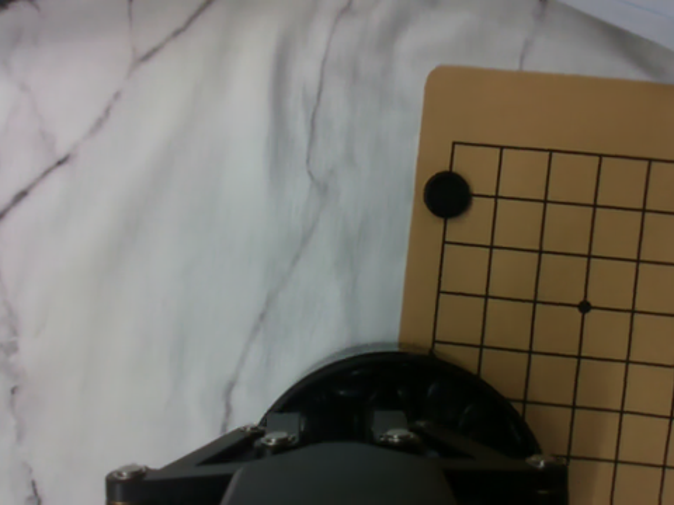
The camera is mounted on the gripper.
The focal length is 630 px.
Input: Find the depth of the spot at pixel column 157, row 201.
Output: about 30.0 centimeters
Input: Range to the spot at pixel column 52, row 51?
Output: about 30.0 centimeters
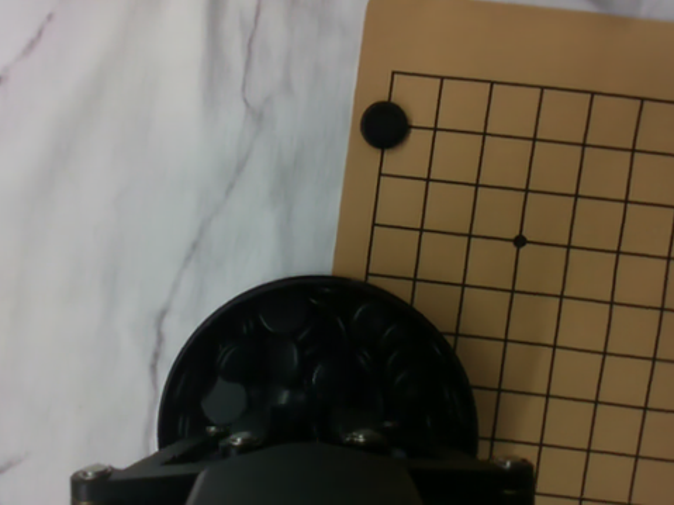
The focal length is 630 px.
Input: Find the depth of the spot at pixel column 667, row 186.
Output: about 29.6 centimeters
Input: Range to the spot at pixel column 286, row 304?
Output: about 25.9 centimeters
